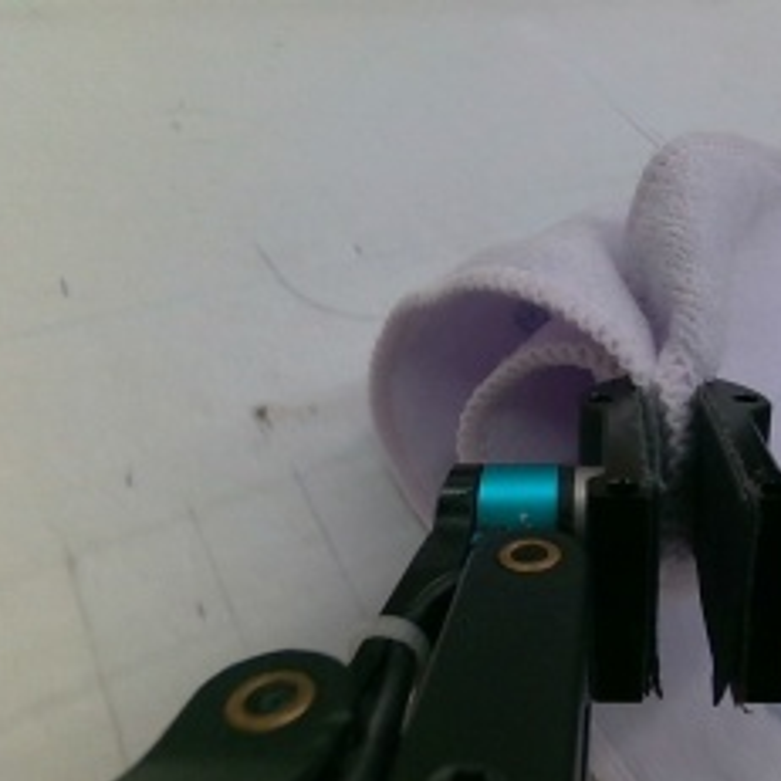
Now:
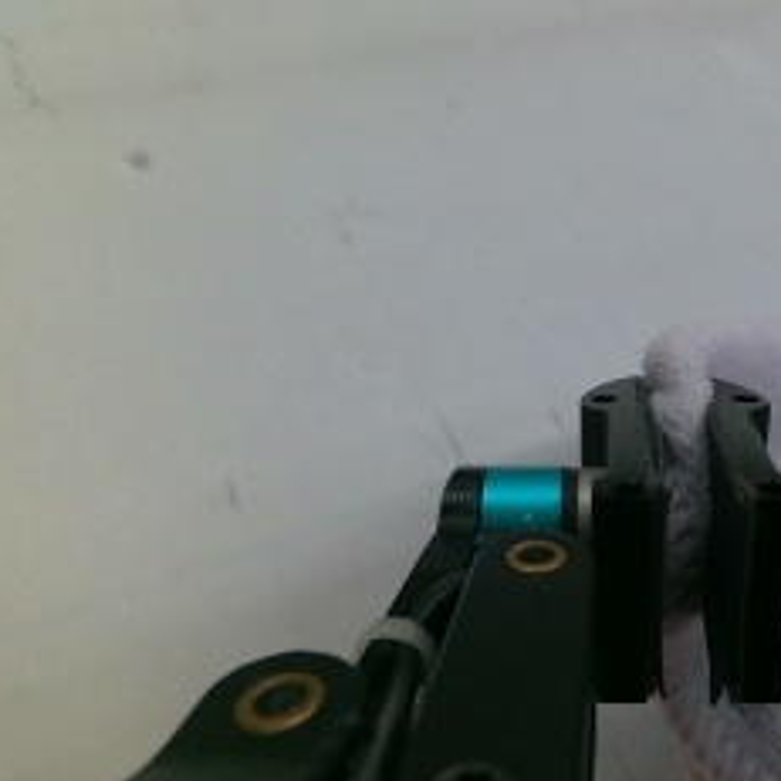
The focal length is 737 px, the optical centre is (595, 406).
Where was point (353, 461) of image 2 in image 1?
[179, 271]
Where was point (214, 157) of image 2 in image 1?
[55, 66]
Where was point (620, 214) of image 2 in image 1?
[423, 124]
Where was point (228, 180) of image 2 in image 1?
[68, 83]
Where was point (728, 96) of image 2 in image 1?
[522, 54]
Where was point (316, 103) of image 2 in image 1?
[153, 35]
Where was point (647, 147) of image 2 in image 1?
[449, 82]
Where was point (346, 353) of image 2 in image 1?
[176, 202]
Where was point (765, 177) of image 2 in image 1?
[549, 107]
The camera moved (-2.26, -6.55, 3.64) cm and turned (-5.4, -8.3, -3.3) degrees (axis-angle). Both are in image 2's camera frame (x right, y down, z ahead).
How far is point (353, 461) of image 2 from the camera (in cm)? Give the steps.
Match in image 1: (179, 271)
Lens distortion: small
With the camera's turn undone = (179, 271) rotated by (5.4, 8.3, 3.3) degrees = (312, 189)
Parallax in y = 189 − 461 = -272 px
Pixels from centre = 189 − 406 = -217 px
Depth = (focal length × move down − pixels from centre × move ahead) ÷ parallax = (737 × (-6.55) − (-217) × 3.64) ÷ (-272) = (-4827.35 − (-789.88)) ÷ (-272) = -4037.47 ÷ (-272) = 14.8 cm
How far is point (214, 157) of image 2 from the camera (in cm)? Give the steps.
Match in image 1: (55, 66)
Lens distortion: small
With the camera's turn undone = (55, 66) rotated by (5.4, 8.3, 3.3) degrees = (204, -14)
Parallax in y = -14 − 157 = -171 px
Pixels from centre = -14 − 406 = -420 px
Depth = (focal length × move down − pixels from centre × move ahead) ÷ parallax = (737 × (-6.55) − (-420) × 3.64) ÷ (-171) = (-4827.35 − (-1528.8)) ÷ (-171) = -3298.55 ÷ (-171) = 19.3 cm
